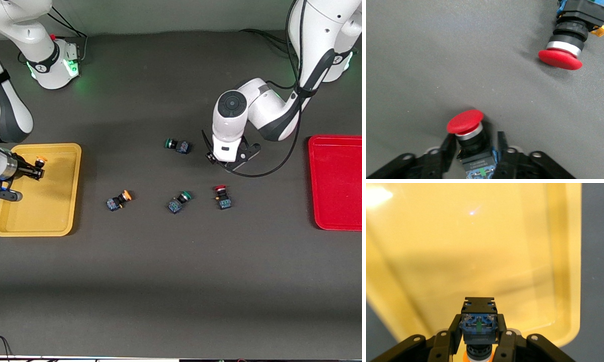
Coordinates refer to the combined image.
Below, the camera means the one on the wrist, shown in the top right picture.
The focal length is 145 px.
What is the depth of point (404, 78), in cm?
16.3
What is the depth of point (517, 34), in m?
0.148
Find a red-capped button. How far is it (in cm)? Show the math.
Position in the image: (466, 125)
Edges: (446, 129), (483, 115)
Span in pixels = √((483 − 446)² + (129 − 115)²) = 40 px
Physical span ≈ 3.9 cm
Distance = focal length × physical span / span in pixels = 145 × 3.9 / 40 = 14.1 cm
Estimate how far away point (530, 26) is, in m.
0.146
